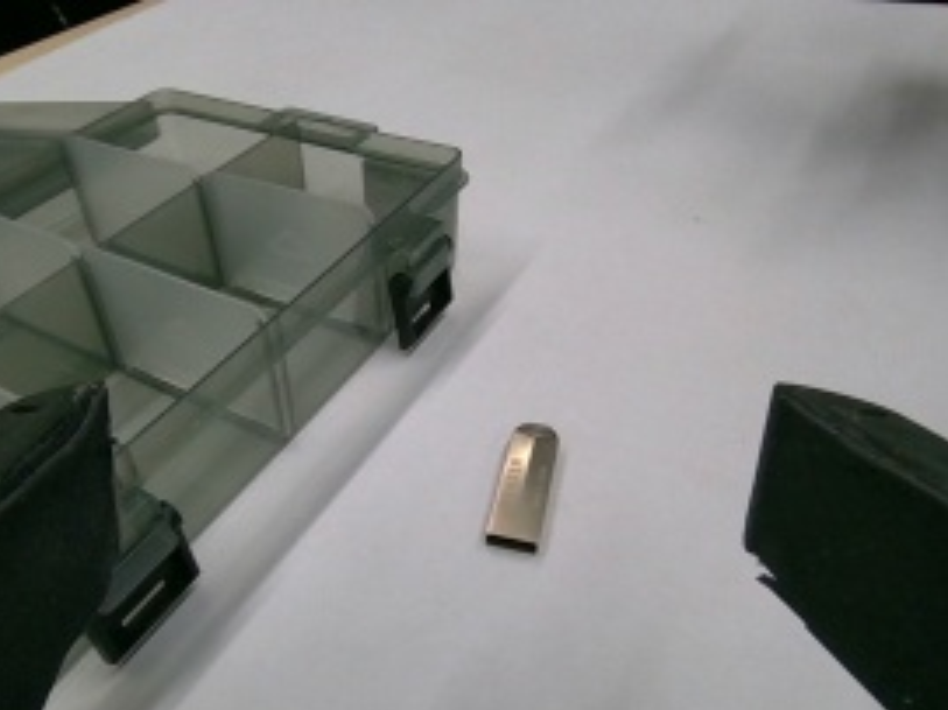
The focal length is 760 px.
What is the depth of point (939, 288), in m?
0.24
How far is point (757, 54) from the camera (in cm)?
39.4
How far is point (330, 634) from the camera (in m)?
0.16
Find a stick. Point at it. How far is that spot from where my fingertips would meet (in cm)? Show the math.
Where the fingertips would meet: pixel (449, 433), depth ≈ 11.2 cm
Stick: pixel (515, 484), depth ≈ 18.6 cm
Forward = object depth − fingertip depth = 18.6 − 11.2 = 7.4 cm
Right of the fingertips ≈ 2.3 cm
Down from the fingertips ≈ 1.4 cm
Distance = √(forward² + right² + down²) = √(7.4² + 2.3² + 1.4²) = 7.9 cm
